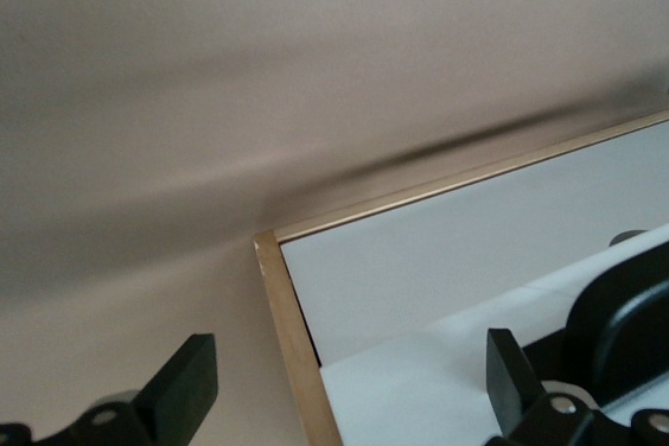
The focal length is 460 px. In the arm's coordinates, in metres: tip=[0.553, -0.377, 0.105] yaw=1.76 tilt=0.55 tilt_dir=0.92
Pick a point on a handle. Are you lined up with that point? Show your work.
Handle: at (664, 292)
Spot straight below the gripper: (290, 200)
Gap right in the image ~ 0.095 m
Gap up in the image ~ 0.023 m (as if seen from straight overhead; perspective puts the point's pixel below the landing spot)
Image right, in the arm's axes = (cos(yaw), sin(yaw)) = (cos(1.76), sin(1.76)) = (-0.188, 0.982)
Image up, in the arm's axes = (-sin(yaw), cos(yaw)) = (-0.982, -0.188)
Move = gap right * image right + gap up * image up = 0.095 * (-0.188, 0.982) + 0.023 * (-0.982, -0.188) = (-0.040, 0.089) m
New position = tip + move = (0.553, -0.377) + (-0.040, 0.089) = (0.513, -0.288) m
Distance to move = sqrt((-0.040)**2 + 0.089**2) = 0.098 m
Lined up (within 0.02 m)? 0.098 >= 0.02, so no
